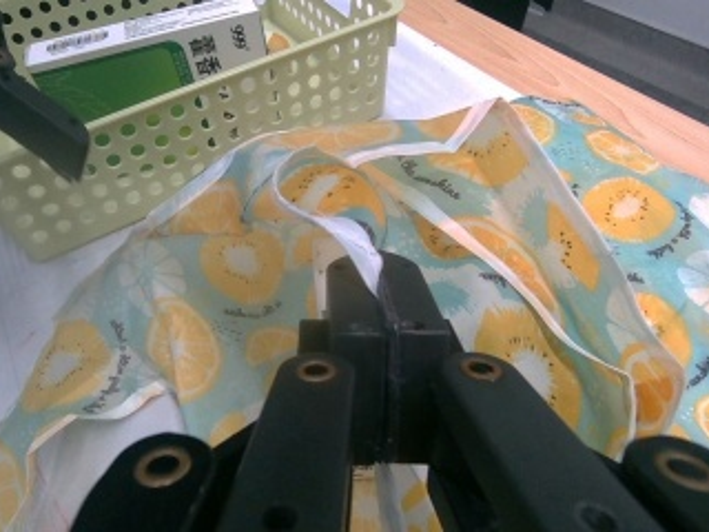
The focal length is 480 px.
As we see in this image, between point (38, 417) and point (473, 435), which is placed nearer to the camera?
point (473, 435)

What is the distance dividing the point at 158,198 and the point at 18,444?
0.16m

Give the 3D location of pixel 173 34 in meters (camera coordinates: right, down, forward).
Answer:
(-0.107, -0.138, 0.278)

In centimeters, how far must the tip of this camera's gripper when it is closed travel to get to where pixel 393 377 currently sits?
3.5

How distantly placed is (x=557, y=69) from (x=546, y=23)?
1477 mm

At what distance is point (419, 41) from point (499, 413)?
1.469 ft

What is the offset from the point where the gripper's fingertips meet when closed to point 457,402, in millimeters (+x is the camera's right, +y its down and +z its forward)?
(12, 12, -46)

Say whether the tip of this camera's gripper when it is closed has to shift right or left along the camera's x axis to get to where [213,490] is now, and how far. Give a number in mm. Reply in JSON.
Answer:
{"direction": "left", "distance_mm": 18}

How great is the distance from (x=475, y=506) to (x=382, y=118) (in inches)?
13.66

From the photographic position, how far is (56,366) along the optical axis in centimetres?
21.7

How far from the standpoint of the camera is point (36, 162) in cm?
24.5

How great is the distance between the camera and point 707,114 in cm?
135.1

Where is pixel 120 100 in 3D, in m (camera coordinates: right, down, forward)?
(-0.147, -0.104, 0.293)

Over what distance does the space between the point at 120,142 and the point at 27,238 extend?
0.08 meters

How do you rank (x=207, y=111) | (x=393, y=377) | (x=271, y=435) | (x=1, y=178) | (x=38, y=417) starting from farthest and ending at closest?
(x=207, y=111), (x=1, y=178), (x=38, y=417), (x=393, y=377), (x=271, y=435)

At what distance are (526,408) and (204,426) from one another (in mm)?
175

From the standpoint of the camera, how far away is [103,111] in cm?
29.5

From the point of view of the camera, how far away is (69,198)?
273 millimetres

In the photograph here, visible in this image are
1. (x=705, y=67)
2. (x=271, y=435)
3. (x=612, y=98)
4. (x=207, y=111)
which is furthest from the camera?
(x=705, y=67)

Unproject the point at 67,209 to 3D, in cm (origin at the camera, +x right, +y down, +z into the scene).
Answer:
(-17.2, -3.4, 27.7)

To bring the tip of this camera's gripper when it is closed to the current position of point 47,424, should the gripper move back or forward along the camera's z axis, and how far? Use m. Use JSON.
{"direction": "forward", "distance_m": 0.095}

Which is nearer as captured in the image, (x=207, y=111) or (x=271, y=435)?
(x=271, y=435)

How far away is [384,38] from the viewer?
31.8 cm

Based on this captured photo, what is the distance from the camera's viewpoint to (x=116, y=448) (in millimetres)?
221

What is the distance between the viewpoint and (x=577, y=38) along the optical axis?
160.6 cm

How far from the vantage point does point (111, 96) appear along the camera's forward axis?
0.29 metres

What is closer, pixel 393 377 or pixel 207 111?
pixel 393 377
